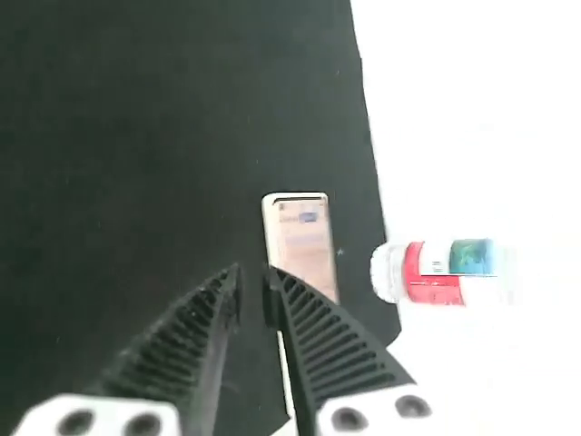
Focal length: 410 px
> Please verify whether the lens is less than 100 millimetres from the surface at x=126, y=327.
No.
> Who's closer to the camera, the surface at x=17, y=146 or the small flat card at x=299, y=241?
The surface at x=17, y=146.
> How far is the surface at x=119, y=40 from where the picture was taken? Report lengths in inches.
Approx. 8.5 inches.
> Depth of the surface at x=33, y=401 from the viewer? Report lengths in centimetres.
Approx. 17.3 centimetres.
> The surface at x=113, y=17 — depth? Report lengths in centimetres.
Approx. 21.5 centimetres.
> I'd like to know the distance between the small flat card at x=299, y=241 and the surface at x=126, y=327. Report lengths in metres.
Approx. 0.150 metres.
